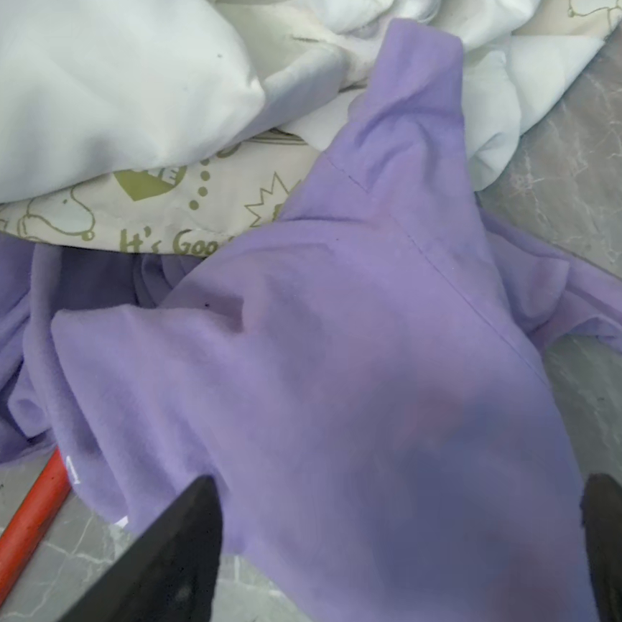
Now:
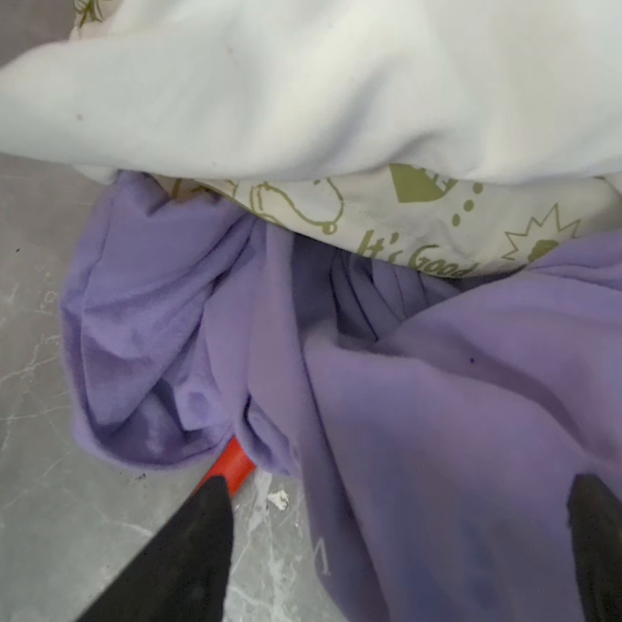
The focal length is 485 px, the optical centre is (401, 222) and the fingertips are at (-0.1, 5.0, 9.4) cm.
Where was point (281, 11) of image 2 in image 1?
out of view
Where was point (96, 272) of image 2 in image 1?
out of view
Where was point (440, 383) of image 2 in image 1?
[138, 317]
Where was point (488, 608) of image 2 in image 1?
[203, 476]
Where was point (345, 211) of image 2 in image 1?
[96, 219]
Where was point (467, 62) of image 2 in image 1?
[94, 80]
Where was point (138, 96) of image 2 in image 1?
out of view
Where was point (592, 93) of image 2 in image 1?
[177, 78]
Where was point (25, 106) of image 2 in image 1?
out of view
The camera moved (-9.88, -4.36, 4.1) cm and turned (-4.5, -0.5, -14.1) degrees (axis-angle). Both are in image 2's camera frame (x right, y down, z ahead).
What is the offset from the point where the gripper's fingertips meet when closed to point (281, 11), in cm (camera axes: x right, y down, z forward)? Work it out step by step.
Match in image 1: out of view, so can't triangulate
Depth ~ 10.5 cm
Right of the camera ~ -2.6 cm
Down from the camera ~ -4.3 cm
Offset = (right, down, depth) - fingertips = (-2.6, -4.3, 10.5) - (-0.1, 5.0, 9.4) = (-2.5, -9.3, 1.1) cm
Between the fingers? no
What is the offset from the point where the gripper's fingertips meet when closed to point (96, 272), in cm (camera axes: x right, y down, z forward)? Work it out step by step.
Match in image 1: out of view, so can't triangulate
Depth ~ 17.0 cm
Right of the camera ~ -10.7 cm
Down from the camera ~ 1.6 cm
Offset = (right, down, depth) - fingertips = (-10.7, 1.6, 17.0) - (-0.1, 5.0, 9.4) = (-10.6, -3.4, 7.6) cm
Between the fingers? no
